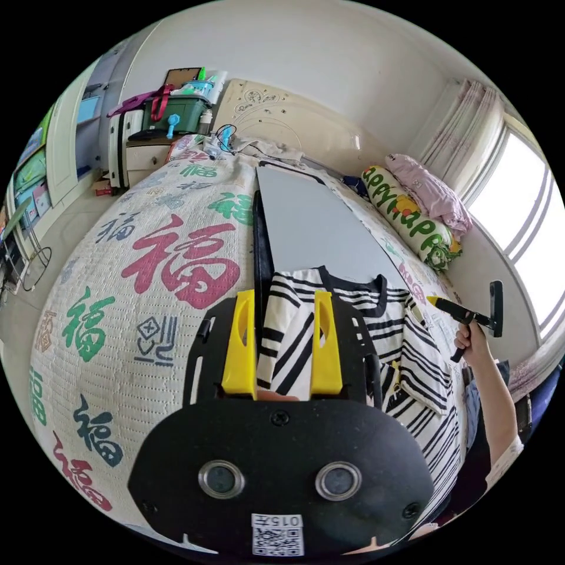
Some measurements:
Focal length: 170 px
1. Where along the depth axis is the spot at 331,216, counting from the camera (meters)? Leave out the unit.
0.694
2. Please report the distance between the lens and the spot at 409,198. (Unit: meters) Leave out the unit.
1.106
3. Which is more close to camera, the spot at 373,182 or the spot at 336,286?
spot at 336,286
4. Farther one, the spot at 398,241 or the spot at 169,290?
spot at 398,241
